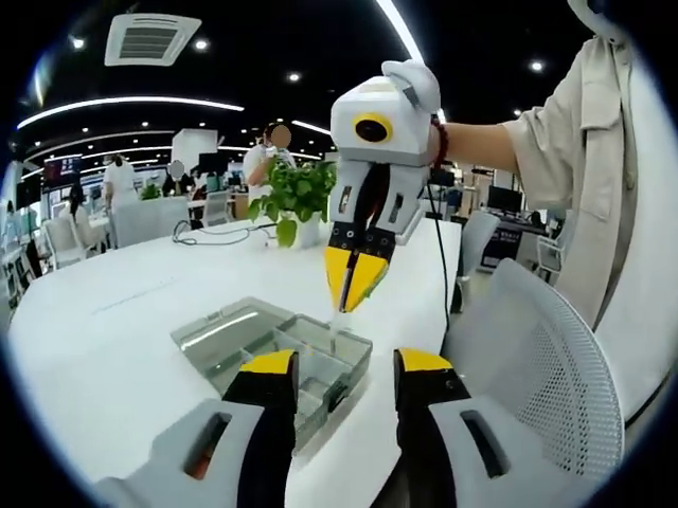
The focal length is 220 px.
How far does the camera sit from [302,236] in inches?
28.97

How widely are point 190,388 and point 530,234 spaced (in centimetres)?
312.1

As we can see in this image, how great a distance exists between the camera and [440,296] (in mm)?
452

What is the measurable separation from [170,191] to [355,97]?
4253mm

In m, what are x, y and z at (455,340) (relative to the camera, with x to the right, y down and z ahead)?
(0.168, 0.133, 0.291)

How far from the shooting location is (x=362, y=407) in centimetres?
19.7

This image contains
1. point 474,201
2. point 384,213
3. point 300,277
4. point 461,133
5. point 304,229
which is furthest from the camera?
point 474,201

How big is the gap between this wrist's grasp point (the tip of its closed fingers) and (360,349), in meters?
0.143

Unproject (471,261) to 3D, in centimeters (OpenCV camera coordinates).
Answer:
(72.6, 5.1, 112.5)

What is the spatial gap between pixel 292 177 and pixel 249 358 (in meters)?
0.605

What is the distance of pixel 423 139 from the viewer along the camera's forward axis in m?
0.139

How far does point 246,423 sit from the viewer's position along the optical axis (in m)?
0.048

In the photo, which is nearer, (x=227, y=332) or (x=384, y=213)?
(x=384, y=213)

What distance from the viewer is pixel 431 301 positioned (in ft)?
1.426

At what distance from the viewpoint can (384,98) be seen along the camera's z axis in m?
0.117

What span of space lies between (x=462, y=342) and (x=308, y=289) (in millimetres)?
317

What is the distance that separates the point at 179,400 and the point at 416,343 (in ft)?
1.093

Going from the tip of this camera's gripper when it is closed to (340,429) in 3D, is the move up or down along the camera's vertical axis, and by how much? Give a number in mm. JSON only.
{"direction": "down", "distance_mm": 116}

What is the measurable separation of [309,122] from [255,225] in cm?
499.2

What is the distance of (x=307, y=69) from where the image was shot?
2818 mm

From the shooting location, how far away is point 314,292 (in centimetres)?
45.4

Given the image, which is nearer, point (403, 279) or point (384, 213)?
point (384, 213)

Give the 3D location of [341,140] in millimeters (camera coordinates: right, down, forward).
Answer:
(-2, -86, 156)

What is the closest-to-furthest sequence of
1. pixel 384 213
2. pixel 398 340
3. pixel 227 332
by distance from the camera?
pixel 384 213, pixel 227 332, pixel 398 340

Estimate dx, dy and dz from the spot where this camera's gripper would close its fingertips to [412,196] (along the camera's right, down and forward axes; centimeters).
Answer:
(4.9, -10.2, 4.8)

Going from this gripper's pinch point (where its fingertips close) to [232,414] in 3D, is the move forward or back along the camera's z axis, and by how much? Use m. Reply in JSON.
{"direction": "back", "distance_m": 0.065}

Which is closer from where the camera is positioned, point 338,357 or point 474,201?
point 338,357
